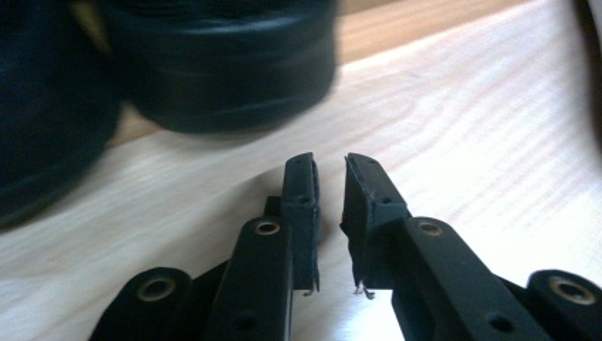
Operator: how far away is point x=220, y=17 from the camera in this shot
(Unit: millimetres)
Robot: I'd say 85 millimetres.
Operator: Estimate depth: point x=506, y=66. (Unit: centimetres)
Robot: Roughly 17.0 centimetres.
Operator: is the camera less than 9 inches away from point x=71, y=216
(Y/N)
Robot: Y
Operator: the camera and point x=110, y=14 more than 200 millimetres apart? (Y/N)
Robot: N
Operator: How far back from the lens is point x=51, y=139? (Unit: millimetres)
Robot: 78 millimetres, roughly.
